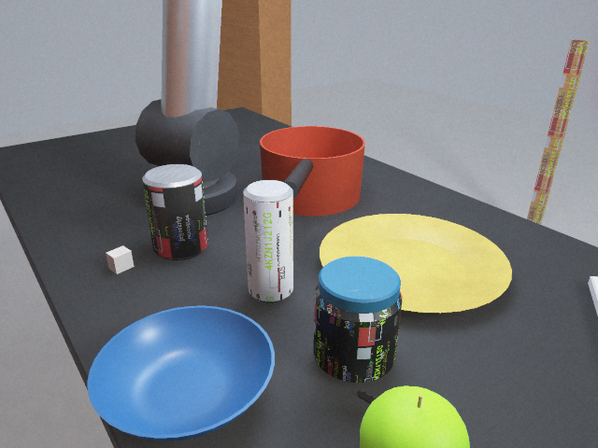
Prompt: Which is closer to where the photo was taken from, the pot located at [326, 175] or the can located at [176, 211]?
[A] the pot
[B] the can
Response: B

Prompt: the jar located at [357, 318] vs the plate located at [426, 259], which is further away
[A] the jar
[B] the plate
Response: B

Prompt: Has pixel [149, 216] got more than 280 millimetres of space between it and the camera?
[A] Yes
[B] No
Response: A

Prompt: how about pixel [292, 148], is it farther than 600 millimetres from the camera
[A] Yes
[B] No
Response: A

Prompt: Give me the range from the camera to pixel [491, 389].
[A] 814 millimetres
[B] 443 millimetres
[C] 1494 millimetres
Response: B

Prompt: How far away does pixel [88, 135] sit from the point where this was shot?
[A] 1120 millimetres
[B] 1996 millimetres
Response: A

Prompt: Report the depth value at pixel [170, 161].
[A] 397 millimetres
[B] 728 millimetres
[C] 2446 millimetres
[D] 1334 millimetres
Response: B

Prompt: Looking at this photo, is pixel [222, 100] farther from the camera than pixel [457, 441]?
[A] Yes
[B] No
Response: A

